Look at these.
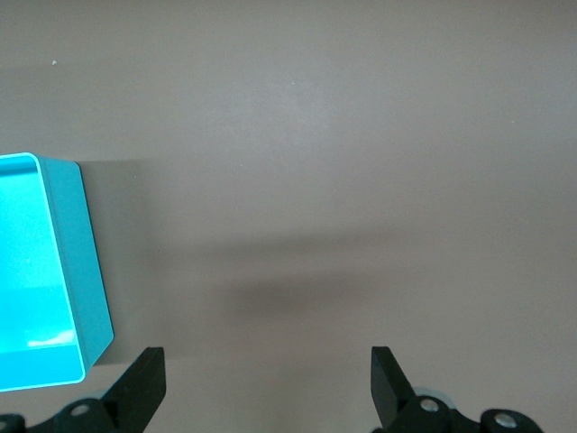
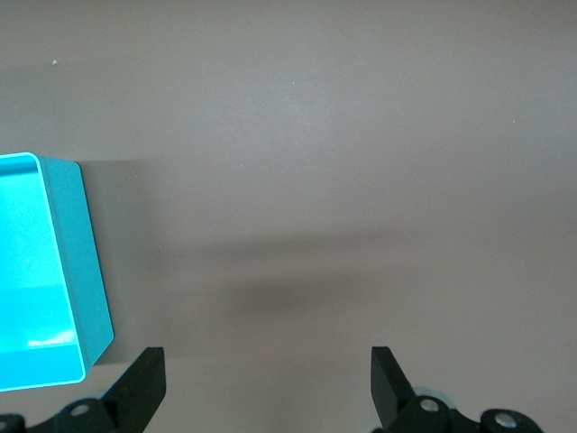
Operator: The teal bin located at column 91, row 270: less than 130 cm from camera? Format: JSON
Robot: {"answer": true}
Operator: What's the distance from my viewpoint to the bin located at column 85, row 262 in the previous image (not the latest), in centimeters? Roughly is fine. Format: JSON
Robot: {"answer_cm": 52}
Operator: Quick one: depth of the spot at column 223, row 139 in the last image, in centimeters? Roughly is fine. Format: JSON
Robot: {"answer_cm": 53}
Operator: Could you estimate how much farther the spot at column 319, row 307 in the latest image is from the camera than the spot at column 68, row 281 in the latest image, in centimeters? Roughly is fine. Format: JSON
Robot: {"answer_cm": 11}
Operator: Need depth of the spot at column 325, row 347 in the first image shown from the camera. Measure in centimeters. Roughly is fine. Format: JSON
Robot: {"answer_cm": 59}
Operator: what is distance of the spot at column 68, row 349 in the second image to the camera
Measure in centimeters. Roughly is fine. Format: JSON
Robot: {"answer_cm": 57}
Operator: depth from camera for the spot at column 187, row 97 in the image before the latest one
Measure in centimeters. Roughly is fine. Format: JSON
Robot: {"answer_cm": 52}
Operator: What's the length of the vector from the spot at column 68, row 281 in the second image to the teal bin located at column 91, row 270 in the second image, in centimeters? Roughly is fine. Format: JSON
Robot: {"answer_cm": 7}
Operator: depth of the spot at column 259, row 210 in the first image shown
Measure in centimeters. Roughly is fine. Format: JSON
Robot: {"answer_cm": 55}
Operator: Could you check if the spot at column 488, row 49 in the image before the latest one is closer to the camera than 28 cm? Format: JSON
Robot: {"answer": false}
